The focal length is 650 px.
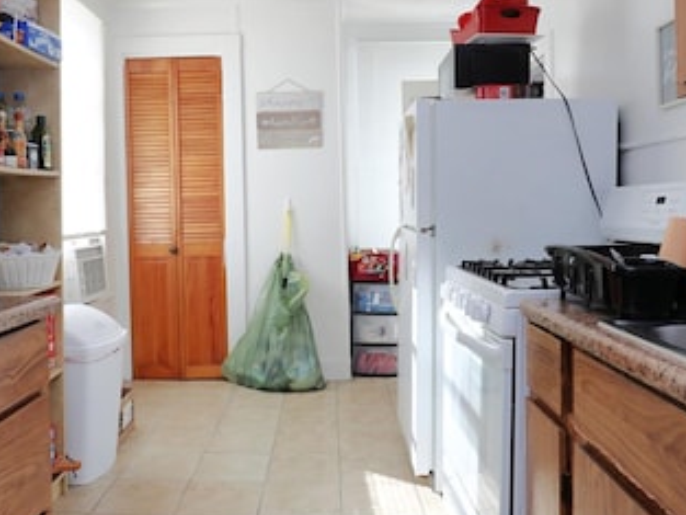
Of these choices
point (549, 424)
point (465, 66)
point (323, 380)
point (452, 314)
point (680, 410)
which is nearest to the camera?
point (680, 410)

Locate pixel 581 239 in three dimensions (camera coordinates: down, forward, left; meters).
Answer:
(-0.07, 2.61, -0.95)

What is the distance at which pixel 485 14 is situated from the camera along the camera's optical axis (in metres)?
2.71

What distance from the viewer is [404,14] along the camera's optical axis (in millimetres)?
4416

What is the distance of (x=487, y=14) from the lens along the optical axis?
2.71 metres

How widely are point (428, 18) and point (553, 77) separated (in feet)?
4.54

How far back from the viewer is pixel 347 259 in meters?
4.28

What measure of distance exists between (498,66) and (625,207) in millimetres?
800

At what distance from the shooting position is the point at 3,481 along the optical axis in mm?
1417

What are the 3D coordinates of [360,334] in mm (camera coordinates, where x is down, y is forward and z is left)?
(509, 4360, -113)

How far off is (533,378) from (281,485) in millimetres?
1483

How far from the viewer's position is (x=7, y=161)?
217 centimetres

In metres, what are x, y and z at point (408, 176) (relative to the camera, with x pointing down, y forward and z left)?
(-0.37, 2.92, -0.29)

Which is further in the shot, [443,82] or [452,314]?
[443,82]

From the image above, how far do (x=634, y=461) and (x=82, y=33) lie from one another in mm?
3625

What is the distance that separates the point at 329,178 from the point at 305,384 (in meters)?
1.32

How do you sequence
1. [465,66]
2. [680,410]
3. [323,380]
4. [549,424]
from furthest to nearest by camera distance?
[323,380]
[465,66]
[549,424]
[680,410]

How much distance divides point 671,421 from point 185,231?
143 inches

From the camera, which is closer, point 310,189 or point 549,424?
point 549,424

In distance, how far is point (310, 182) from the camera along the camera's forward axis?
4.22 metres

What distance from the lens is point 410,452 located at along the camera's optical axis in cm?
292

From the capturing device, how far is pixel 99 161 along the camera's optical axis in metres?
3.90
